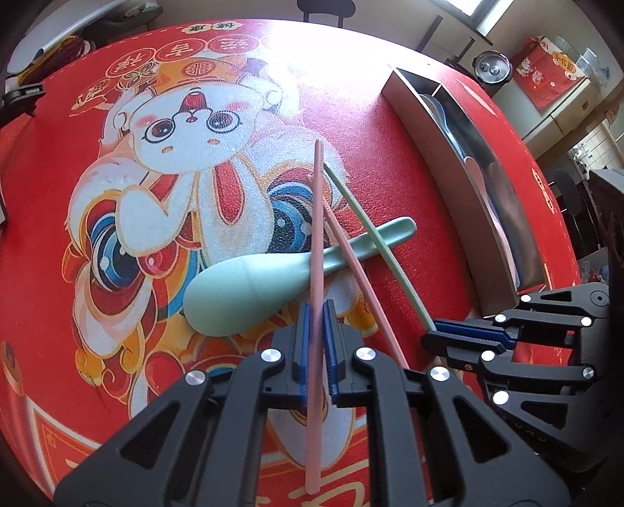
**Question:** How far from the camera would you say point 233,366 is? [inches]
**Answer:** 4.4 inches

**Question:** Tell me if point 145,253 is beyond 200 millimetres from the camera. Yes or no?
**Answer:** no

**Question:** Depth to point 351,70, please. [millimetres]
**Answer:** 245 millimetres

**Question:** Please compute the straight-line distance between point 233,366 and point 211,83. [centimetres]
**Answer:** 24.1 centimetres

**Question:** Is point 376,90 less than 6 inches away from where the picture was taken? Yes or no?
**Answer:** no

